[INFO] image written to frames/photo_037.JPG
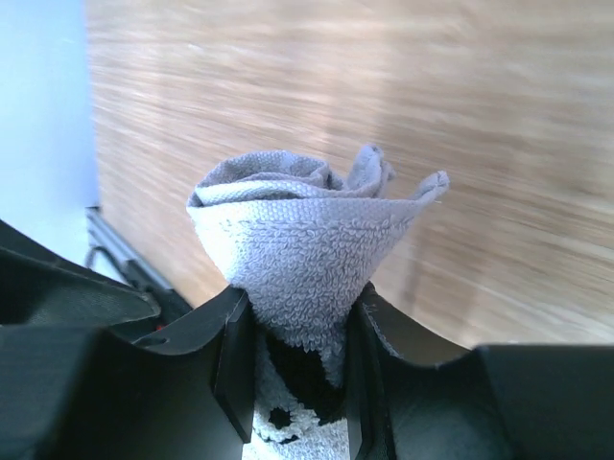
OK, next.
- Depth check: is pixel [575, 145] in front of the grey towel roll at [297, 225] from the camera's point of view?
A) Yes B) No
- B) No
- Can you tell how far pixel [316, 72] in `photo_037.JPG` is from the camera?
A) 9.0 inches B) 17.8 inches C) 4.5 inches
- A) 9.0 inches
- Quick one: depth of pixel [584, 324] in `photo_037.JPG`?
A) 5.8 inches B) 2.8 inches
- A) 5.8 inches
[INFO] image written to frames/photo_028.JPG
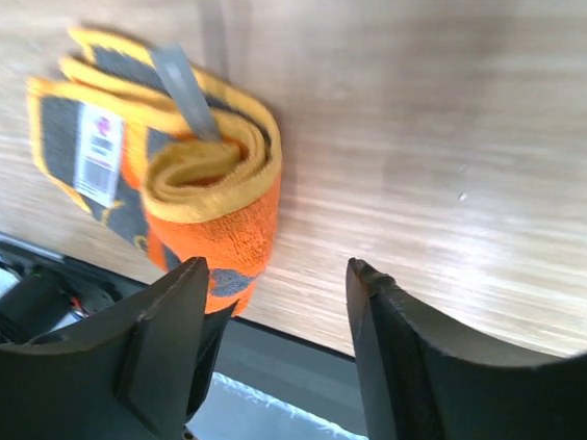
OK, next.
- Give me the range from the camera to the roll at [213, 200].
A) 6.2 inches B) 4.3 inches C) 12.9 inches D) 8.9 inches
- A) 6.2 inches
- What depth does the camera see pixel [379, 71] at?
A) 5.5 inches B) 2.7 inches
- A) 5.5 inches
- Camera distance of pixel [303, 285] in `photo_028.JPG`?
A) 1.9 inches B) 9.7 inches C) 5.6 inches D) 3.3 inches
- B) 9.7 inches
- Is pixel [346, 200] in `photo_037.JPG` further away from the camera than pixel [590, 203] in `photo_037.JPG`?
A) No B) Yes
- A) No
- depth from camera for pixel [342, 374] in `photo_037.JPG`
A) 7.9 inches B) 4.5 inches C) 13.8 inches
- B) 4.5 inches
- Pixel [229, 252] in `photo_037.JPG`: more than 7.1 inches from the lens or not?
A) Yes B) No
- B) No
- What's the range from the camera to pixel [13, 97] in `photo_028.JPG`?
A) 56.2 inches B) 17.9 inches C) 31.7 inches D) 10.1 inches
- D) 10.1 inches
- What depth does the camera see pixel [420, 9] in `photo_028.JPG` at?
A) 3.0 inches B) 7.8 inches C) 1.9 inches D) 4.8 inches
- D) 4.8 inches
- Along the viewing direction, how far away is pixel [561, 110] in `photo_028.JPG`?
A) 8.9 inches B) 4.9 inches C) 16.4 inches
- B) 4.9 inches
